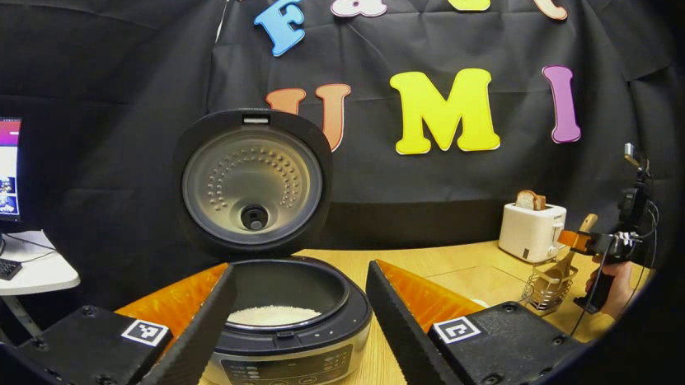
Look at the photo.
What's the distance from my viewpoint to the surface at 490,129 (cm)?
67.1 centimeters

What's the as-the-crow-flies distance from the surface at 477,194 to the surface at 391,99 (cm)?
42.0 centimeters

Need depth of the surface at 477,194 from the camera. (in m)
0.721 meters

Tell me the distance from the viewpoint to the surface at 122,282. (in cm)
65.7 centimeters

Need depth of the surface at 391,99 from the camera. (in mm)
745 millimeters

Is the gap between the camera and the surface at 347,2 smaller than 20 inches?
no

